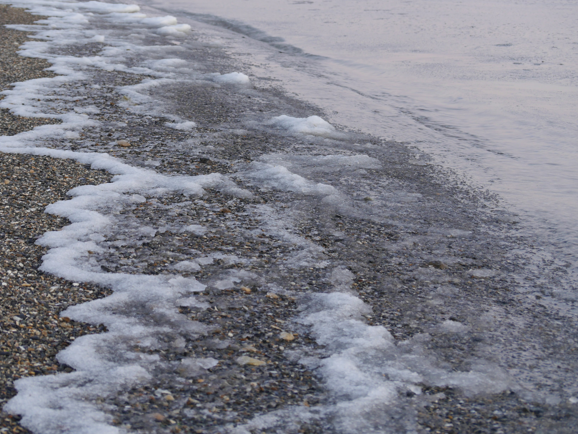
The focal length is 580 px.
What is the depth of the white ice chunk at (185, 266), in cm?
323.4
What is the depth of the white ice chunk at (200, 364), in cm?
251.0
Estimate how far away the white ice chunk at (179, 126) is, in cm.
542.6
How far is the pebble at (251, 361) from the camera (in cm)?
251.8
